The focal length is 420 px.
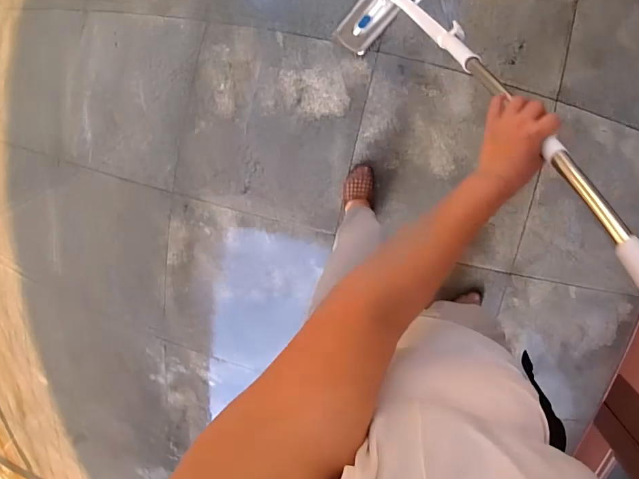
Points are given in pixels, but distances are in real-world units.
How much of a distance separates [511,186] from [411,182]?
32.99 inches

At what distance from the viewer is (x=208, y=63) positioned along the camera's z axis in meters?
1.28

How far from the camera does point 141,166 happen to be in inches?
54.96

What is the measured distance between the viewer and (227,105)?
1.30m

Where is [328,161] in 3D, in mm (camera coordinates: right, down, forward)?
(26, -241, 1297)

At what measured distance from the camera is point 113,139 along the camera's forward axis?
4.569ft

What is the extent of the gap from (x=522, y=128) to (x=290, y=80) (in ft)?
3.17

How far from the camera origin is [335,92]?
1246mm

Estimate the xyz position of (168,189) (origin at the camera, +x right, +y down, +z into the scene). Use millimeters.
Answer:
(-544, -163, 1416)

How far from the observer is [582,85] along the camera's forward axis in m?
1.10

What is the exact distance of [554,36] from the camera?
3.544ft

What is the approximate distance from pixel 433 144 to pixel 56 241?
1.54 meters

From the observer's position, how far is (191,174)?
4.564 feet

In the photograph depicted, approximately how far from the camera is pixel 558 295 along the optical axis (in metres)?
1.30

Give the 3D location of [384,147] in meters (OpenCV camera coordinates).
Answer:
(0.198, -0.285, 1.263)
